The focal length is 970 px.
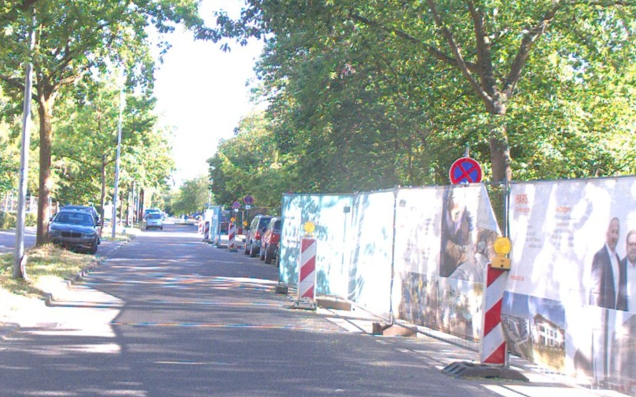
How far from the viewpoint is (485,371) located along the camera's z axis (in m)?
10.2

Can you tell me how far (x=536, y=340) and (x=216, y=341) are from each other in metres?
3.85

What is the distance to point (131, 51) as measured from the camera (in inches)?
1179

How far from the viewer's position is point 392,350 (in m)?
11.8

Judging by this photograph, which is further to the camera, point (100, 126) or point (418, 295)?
point (100, 126)

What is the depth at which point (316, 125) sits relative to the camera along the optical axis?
34.7 m

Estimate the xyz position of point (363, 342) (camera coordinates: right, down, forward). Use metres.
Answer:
(0.58, 1.75, 12.33)

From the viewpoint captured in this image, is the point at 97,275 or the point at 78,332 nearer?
the point at 78,332

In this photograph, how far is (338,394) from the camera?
8.51 metres

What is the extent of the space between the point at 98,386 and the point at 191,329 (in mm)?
4408

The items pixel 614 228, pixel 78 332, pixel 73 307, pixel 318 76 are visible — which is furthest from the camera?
pixel 318 76

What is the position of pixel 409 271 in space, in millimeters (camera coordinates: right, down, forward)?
(1232, 949, 13311)

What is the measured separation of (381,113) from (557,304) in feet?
95.1

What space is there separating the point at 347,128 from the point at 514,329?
24611mm

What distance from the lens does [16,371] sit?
914 cm

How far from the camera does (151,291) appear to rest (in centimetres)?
1915

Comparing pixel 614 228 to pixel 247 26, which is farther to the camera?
pixel 247 26

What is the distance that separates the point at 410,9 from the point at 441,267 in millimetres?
15859

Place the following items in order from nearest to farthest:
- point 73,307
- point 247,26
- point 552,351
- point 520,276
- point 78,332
point 552,351 < point 520,276 < point 78,332 < point 73,307 < point 247,26

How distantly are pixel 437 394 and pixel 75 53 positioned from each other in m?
20.6

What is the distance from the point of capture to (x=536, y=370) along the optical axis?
1001 centimetres

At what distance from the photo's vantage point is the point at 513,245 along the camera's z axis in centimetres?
1032

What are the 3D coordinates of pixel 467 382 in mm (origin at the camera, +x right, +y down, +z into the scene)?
(1459, 1733, 9677)
